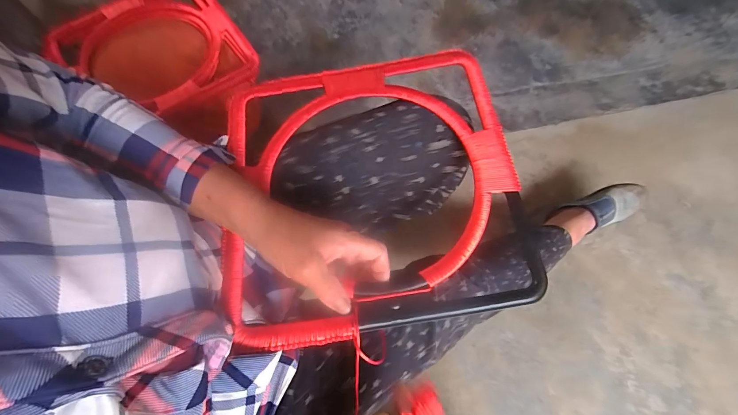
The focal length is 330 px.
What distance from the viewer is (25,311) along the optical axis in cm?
17.0

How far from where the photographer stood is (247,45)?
0.630 metres

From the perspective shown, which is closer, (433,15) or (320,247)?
(320,247)

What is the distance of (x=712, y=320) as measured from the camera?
0.727 metres

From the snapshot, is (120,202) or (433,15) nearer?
(120,202)

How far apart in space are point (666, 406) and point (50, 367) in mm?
991

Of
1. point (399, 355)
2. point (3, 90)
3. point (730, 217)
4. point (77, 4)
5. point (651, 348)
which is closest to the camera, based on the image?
point (3, 90)

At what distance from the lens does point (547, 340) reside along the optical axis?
2.359 ft

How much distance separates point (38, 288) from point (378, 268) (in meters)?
0.244

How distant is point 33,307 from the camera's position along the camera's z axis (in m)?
0.173

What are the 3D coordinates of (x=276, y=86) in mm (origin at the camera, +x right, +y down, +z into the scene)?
(-122, -160, 429)

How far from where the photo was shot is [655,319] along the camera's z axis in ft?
2.391

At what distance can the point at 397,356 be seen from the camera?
0.391 m

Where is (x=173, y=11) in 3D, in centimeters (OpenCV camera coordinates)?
(-40.8, -40.9, 67.8)

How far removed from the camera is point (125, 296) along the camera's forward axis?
0.212 m

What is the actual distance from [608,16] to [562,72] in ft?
0.926

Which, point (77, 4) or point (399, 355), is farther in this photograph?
point (77, 4)

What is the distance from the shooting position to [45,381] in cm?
16.6

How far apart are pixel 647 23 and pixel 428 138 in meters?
1.177

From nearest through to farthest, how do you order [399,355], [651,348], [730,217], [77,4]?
[399,355] < [651,348] < [730,217] < [77,4]

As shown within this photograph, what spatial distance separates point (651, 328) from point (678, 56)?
851 mm

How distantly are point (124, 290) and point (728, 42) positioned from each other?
1.646 meters

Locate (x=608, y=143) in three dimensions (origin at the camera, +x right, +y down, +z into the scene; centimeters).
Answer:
(63.3, -17.0, 86.0)
